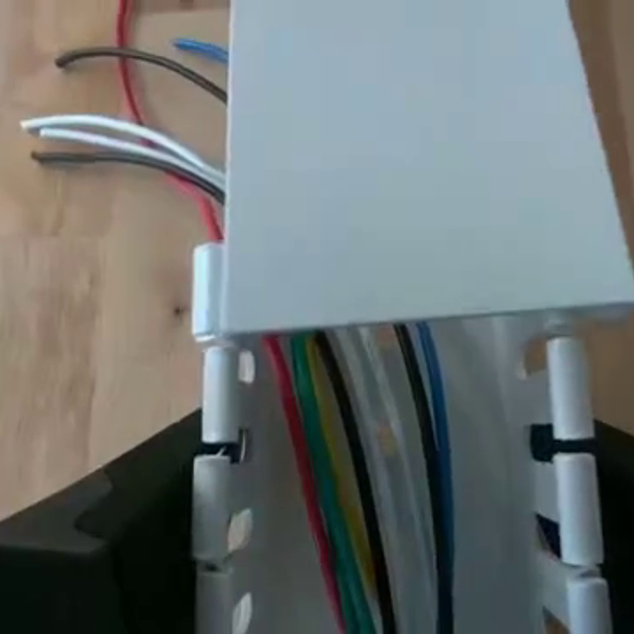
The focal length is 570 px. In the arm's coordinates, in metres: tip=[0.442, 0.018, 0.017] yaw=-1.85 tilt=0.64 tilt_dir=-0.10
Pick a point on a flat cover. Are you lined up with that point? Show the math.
Flat cover: at (409, 159)
Going straight down, the gripper lands at: (380, 427)
Offset right in the image ≈ 0.008 m
Offset up in the image ≈ 0.035 m
Image right, in the arm's axes = (cos(yaw), sin(yaw)) = (cos(-1.85), sin(-1.85)) = (-0.276, -0.961)
Image up, in the arm's axes = (-sin(yaw), cos(yaw)) = (0.961, -0.276)
Move = offset right × image right + offset up × image up = 0.008 × (-0.276, -0.961) + 0.035 × (0.961, -0.276) = (0.031, -0.017) m
Target = tip + move = (0.442, 0.018) + (0.031, -0.017) = (0.473, 0.001) m
Length of the move = √(0.031² + (-0.017)²) = 0.035 m
Lined up (within 0.02 m)? 0.035 ≥ 0.02, so no
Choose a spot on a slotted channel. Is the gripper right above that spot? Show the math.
Slotted channel: at (559, 439)
Going straight down, the gripper lands at: (380, 427)
Offset right in the image ≈ 0.028 m
Offset up in the image ≈ -0.006 m
Image right, in the arm's axes = (cos(yaw), sin(yaw)) = (cos(-1.85), sin(-1.85)) = (-0.276, -0.961)
Image up, in the arm's axes = (-sin(yaw), cos(yaw)) = (0.961, -0.276)
Move = offset right × image right + offset up × image up = 0.028 × (-0.276, -0.961) + (-0.006) × (0.961, -0.276) = (-0.013, -0.025) m
Target = tip + move = (0.442, 0.018) + (-0.013, -0.025) = (0.429, -0.007) m
Length of the move = √((-0.013)² + (-0.025)²) = 0.028 m
Lined up (within 0.02 m)? 0.028 ≥ 0.02, so no
